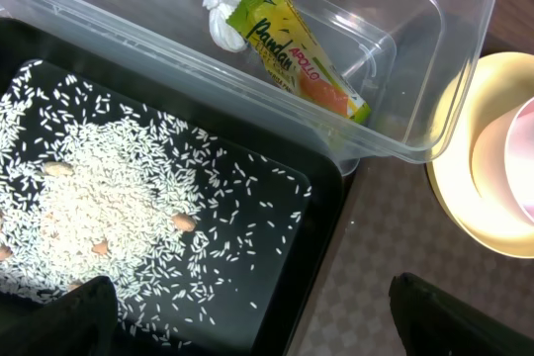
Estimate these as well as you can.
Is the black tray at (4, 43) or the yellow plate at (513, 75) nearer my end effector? The black tray
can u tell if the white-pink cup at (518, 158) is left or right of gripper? Right
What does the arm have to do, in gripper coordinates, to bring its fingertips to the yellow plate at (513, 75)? Right 254mm, up 26mm and forward 249mm
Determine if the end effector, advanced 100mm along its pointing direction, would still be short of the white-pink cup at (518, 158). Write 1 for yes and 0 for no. 1
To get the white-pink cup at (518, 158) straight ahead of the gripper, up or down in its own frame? Down
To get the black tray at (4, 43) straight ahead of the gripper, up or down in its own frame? Up
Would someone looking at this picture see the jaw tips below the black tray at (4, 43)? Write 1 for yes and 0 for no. 1
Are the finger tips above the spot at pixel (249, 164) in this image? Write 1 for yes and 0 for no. 0
